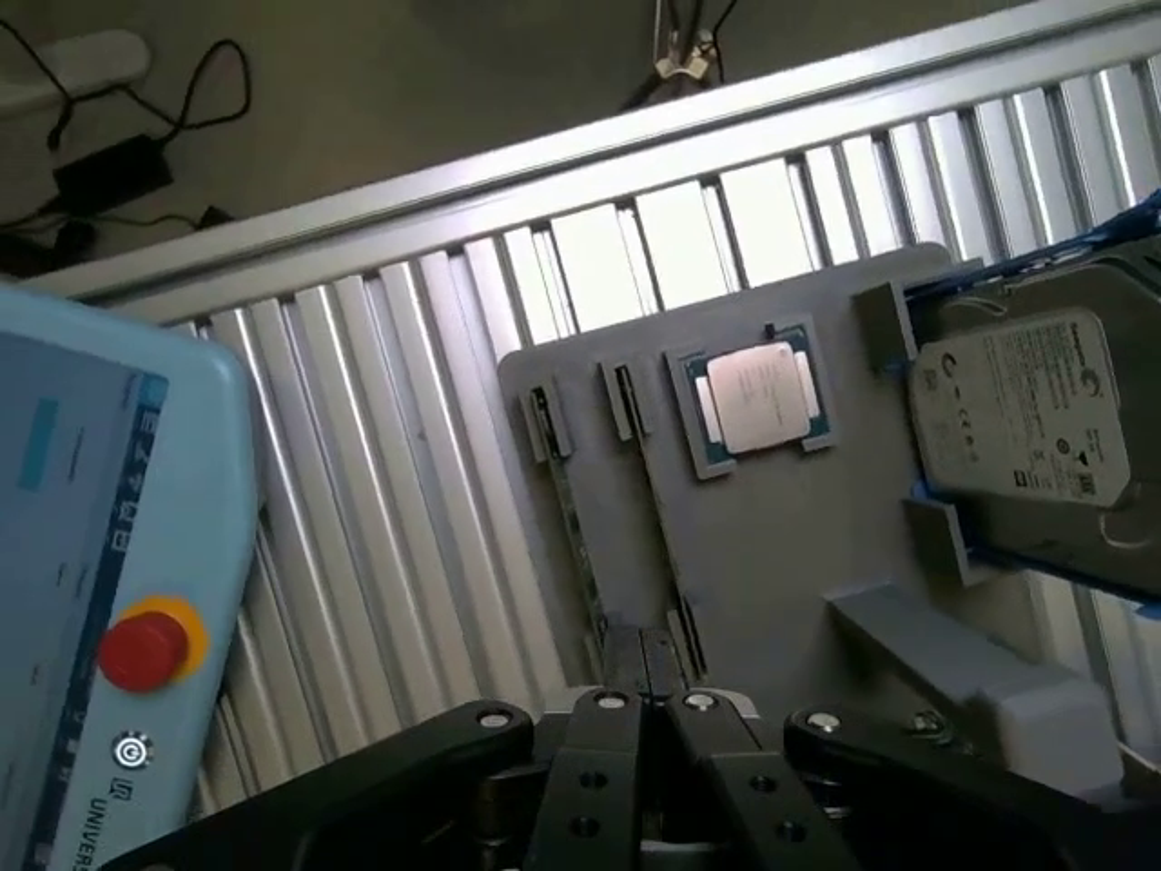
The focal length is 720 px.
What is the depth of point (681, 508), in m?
0.319
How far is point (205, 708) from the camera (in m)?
0.299
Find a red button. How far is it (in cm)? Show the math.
Location: (142, 652)
Edges: (116, 624), (170, 678)
Size in the image = √((170 - 116)² + (678 - 624)²) = 76 px
Real size ≈ 2.9 cm
Distance from the camera = focal length · real size / size in the image = 720 · 2.9 / 76 = 27.5 cm
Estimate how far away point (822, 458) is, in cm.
31.8
